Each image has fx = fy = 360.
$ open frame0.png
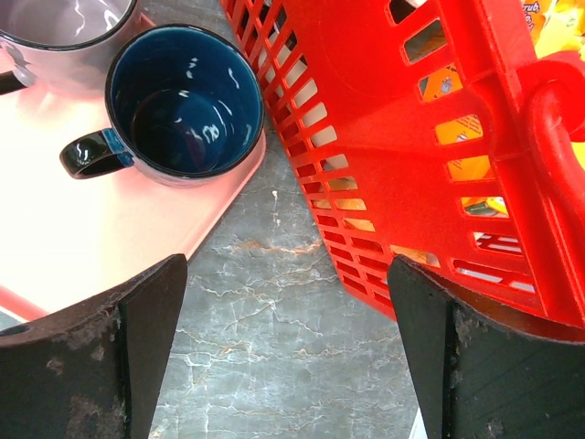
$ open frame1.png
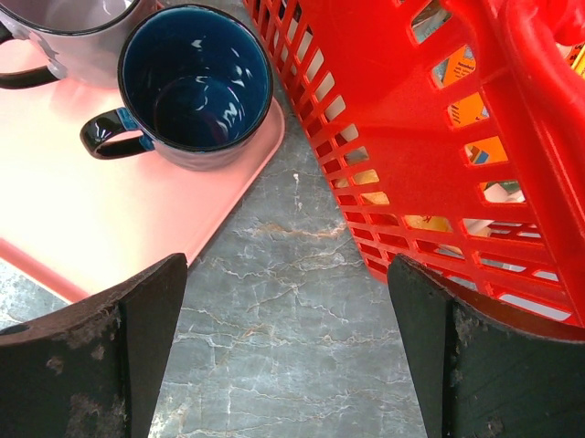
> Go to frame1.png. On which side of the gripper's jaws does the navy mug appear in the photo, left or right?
Left.
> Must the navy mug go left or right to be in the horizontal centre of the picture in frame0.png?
Right.
